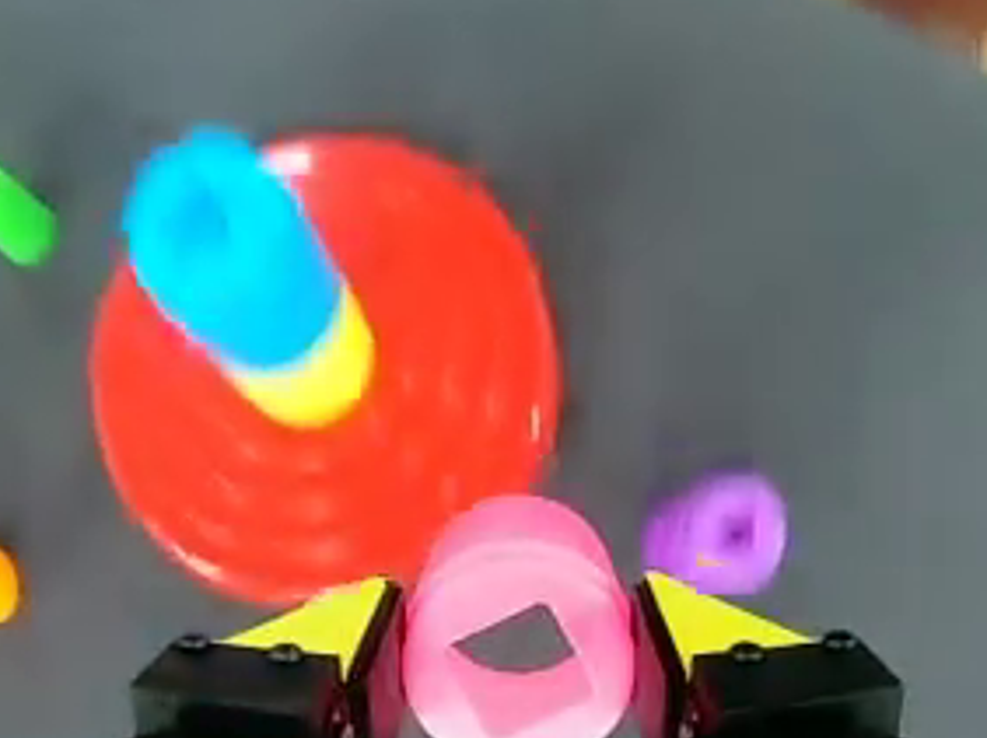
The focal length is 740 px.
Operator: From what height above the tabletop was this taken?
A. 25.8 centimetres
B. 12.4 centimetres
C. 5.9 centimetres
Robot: A
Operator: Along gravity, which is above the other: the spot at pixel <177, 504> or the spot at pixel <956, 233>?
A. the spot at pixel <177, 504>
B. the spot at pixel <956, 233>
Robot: A
